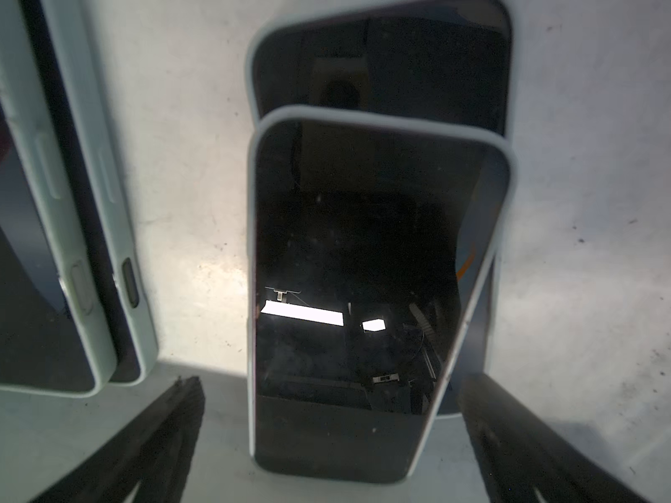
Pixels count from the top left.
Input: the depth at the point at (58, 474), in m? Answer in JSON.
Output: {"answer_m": 0.120}
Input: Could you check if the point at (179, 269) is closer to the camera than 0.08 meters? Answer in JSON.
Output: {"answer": false}
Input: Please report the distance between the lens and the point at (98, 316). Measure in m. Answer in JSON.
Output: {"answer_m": 0.102}
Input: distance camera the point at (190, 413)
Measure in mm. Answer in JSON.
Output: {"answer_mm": 90}
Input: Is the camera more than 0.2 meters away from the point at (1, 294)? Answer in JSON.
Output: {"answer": false}
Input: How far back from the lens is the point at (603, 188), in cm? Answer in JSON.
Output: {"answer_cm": 9.6}
